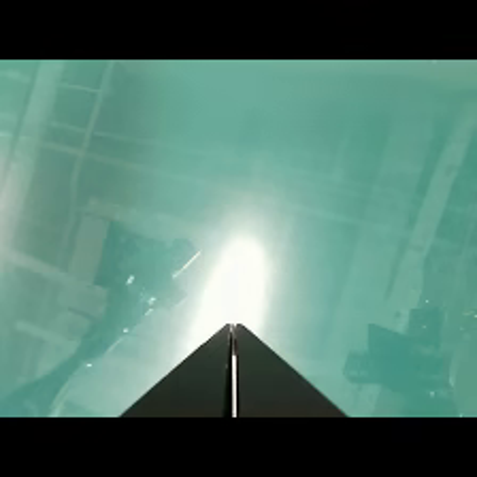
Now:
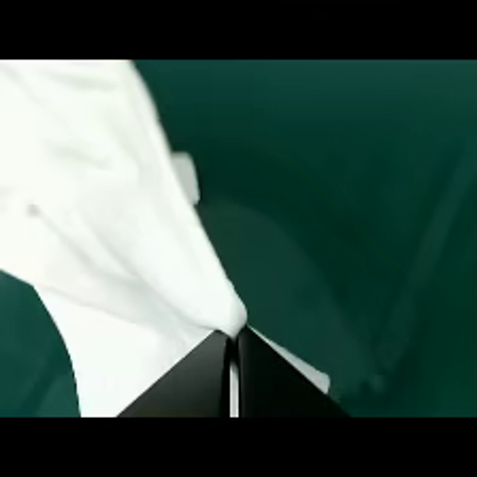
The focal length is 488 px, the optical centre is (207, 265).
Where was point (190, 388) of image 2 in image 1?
on the gripper
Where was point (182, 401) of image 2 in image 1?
on the gripper
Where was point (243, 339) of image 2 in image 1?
on the gripper
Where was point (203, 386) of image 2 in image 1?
on the gripper
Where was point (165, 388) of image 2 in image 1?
on the gripper
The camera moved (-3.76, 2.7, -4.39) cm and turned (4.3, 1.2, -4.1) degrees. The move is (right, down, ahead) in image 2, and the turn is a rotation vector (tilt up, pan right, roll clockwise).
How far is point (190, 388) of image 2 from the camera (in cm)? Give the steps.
In image 1: it moves with the camera, so can't triangulate
Estimated depth ≈ 11.7 cm
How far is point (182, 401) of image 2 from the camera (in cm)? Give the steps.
In image 1: it moves with the camera, so can't triangulate
Estimated depth ≈ 11.0 cm
